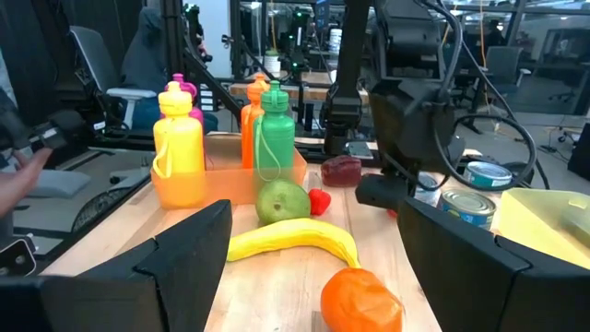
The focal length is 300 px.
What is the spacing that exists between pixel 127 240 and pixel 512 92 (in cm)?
529.5

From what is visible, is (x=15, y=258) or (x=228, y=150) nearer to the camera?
(x=15, y=258)

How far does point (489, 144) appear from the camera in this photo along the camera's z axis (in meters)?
3.43

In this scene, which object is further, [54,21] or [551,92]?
[551,92]

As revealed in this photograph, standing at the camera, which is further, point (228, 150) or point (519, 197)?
point (228, 150)

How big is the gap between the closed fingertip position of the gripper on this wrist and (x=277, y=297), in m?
0.26

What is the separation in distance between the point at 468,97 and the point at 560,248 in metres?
4.75

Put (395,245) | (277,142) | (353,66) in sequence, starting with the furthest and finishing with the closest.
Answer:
1. (353,66)
2. (277,142)
3. (395,245)

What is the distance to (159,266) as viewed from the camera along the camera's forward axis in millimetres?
62

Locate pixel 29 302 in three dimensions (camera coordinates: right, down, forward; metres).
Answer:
(-0.032, 0.017, 0.036)

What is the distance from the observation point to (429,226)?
86 millimetres

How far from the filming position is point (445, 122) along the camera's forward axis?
31.0cm

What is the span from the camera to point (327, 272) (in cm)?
37.1

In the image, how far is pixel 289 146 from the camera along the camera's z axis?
20.51 inches

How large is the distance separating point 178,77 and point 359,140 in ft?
1.52

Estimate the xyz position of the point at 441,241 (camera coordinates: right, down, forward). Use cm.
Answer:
(4.0, 2.1, 8.1)

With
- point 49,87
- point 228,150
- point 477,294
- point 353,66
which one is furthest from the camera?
point 49,87

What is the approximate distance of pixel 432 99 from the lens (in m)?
0.30

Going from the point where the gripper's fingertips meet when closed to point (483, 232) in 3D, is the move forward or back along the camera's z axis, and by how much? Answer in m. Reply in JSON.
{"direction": "back", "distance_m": 0.033}

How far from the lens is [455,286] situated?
0.08 meters

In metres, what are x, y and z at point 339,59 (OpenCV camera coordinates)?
(0.091, -0.205, 0.594)

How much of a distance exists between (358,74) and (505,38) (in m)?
4.87

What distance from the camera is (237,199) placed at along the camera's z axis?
50.4 cm

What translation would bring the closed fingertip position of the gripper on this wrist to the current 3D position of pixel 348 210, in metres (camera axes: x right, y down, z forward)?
(0.081, 0.062, 0.400)

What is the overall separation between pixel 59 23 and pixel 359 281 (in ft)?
2.43

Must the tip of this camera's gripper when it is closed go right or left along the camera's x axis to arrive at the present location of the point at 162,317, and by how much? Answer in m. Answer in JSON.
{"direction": "left", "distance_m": 0.038}

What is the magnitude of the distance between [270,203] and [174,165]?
15.8 cm
